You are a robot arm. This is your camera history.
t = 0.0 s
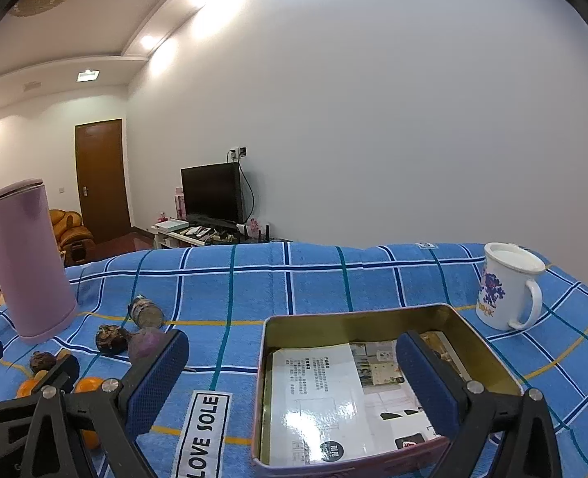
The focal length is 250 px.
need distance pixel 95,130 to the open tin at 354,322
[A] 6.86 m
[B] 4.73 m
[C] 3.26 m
B
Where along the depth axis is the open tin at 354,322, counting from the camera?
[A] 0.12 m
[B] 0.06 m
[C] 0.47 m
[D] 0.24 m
D
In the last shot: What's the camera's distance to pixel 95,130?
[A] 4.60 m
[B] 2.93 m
B
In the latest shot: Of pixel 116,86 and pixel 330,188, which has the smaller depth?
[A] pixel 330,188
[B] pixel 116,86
A
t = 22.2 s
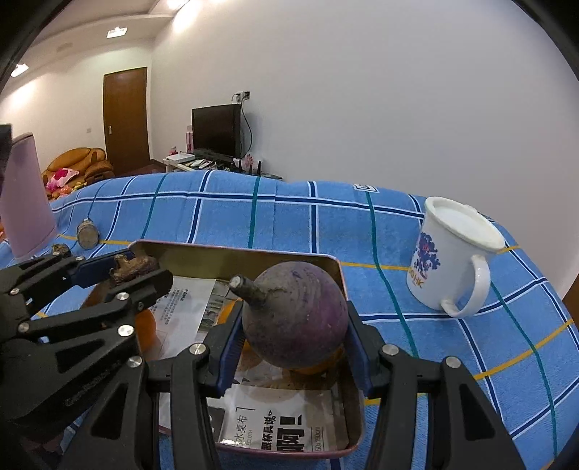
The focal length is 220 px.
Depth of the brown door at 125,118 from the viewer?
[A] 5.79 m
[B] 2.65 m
B
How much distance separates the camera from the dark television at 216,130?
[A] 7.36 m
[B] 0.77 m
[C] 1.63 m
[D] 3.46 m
C
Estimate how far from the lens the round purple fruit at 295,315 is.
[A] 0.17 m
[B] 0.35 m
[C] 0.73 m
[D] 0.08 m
D
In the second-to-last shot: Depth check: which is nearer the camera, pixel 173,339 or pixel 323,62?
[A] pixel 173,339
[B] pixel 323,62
A
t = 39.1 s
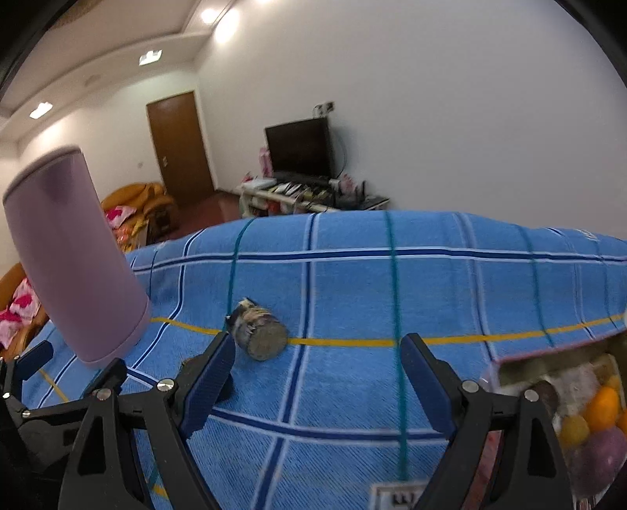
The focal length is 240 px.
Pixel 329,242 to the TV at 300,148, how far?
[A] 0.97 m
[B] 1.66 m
B
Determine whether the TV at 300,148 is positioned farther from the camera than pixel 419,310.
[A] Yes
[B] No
A
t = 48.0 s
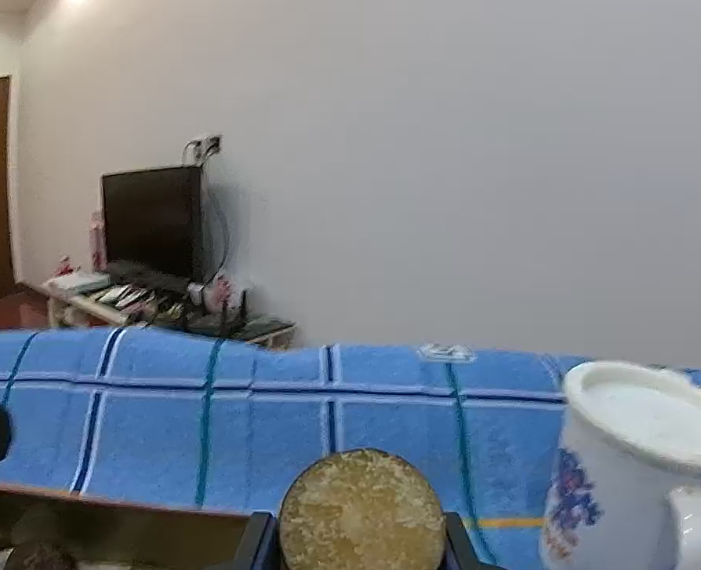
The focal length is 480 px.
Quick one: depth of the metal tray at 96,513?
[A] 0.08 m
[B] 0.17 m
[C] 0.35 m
B
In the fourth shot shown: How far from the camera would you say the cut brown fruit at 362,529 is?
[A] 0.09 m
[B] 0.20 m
A
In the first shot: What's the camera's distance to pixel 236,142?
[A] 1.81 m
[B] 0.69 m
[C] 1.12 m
A
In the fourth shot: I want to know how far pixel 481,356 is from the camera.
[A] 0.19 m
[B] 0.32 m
B
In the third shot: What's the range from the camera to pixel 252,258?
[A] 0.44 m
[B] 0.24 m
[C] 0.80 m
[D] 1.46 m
B
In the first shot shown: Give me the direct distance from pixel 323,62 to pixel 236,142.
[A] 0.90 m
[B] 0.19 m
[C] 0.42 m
A
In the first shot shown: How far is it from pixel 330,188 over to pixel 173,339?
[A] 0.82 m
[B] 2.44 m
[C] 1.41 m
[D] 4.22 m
C
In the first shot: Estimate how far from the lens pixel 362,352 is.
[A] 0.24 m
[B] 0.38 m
A
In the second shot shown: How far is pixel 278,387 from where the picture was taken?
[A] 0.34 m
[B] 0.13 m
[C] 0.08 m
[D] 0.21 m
B
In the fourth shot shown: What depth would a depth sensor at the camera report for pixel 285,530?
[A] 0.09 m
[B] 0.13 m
A
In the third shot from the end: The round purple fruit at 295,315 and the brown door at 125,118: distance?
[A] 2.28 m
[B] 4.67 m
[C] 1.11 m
B
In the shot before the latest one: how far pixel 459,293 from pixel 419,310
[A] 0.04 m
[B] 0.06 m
A
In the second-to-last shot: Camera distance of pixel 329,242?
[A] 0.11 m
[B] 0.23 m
B
